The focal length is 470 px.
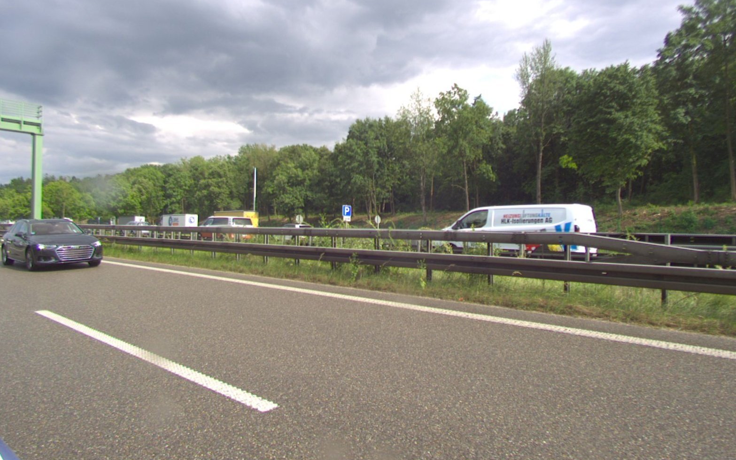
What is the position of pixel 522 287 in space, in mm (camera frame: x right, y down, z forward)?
(2657, 955, 8126)

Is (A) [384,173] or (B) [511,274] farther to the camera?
(A) [384,173]

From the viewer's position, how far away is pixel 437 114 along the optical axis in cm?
4709

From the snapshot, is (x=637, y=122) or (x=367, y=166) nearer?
(x=637, y=122)

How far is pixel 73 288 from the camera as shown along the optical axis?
994 cm

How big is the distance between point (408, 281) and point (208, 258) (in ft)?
25.9

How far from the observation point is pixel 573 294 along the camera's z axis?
7.54 meters

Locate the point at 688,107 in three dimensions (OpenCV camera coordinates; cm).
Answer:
(2429, -905, 3549)

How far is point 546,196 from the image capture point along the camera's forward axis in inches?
2321

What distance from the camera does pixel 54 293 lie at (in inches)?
362

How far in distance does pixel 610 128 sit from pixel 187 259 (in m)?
31.4

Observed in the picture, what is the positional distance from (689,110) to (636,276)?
36.7 meters

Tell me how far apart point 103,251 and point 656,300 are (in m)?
19.1

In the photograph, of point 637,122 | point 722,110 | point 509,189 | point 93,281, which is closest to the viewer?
point 93,281

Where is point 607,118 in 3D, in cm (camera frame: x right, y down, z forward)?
(1731, -788, 3388)

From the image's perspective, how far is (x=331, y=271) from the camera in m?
10.8

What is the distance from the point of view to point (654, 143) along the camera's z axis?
33476 millimetres

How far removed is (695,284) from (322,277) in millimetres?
6668

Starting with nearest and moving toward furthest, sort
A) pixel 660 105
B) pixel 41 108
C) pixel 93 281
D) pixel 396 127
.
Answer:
pixel 93 281, pixel 41 108, pixel 660 105, pixel 396 127

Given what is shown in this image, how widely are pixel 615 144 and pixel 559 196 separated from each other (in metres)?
21.4

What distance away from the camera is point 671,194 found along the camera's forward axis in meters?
43.3

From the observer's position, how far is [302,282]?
1037cm

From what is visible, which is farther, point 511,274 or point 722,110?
point 722,110
